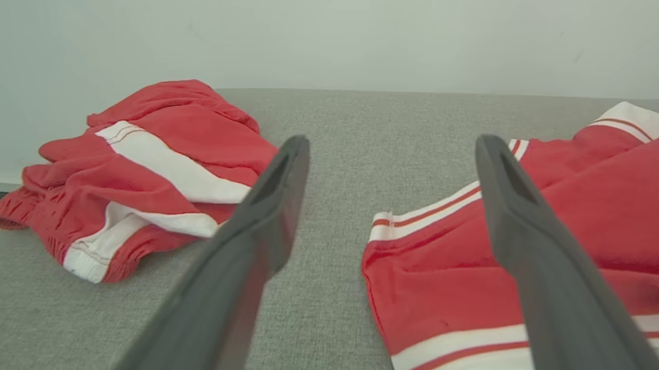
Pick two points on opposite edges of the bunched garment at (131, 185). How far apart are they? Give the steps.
Real span: about 16.8 cm
Edges: (38, 234), (254, 121)
Span in the image = sqrt((254 - 38)^2 + (234 - 121)^2) = 244 px
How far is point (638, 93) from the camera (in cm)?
64.5
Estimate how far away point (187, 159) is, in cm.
28.8
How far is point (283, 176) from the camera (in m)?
0.090
